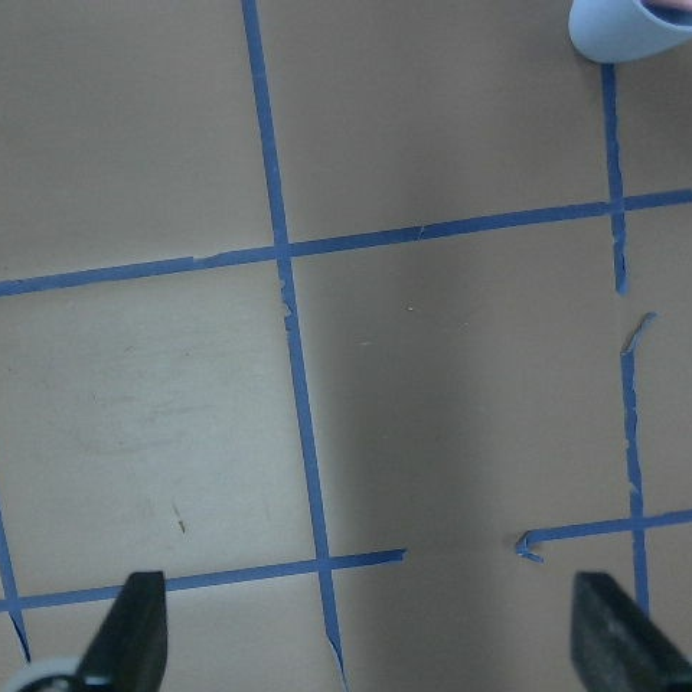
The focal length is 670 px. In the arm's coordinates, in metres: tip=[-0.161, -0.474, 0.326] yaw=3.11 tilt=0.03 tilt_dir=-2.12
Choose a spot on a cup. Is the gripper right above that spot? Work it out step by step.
Cup: pixel (619, 32)
Where the gripper would land: (326, 387)
Gap right in the image ≈ 0.176 m
Gap up in the image ≈ 0.219 m
Image right, in the arm's axes = (cos(yaw), sin(yaw)) = (cos(3.11), sin(3.11)) = (-1.000, 0.032)
Image up, in the arm's axes = (-sin(yaw), cos(yaw)) = (-0.032, -1.000)
Move = gap right × image right + gap up × image up = 0.176 × (-1.000, 0.032) + 0.219 × (-0.032, -1.000) = (-0.183, -0.213) m
Target = tip + move = (-0.161, -0.474) + (-0.183, -0.213) = (-0.344, -0.687) m
Length of the move = √((-0.183)² + (-0.213)²) = 0.281 m
Lined up (within 0.02 m)? 0.281 ≥ 0.02, so no
